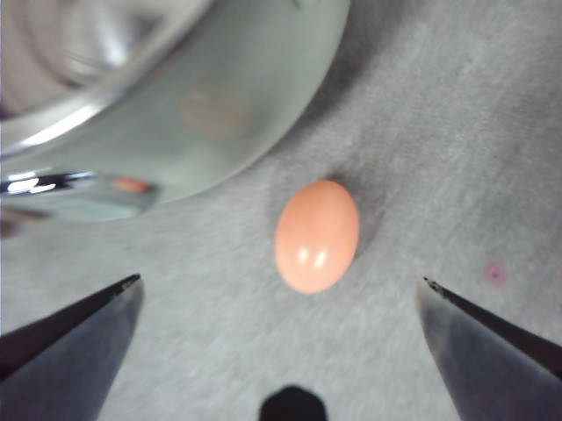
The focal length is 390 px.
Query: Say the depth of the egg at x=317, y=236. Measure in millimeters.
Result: 195 millimeters
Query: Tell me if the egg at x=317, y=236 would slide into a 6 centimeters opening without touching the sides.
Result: Yes
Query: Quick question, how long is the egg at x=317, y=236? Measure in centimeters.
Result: 6.0 centimeters
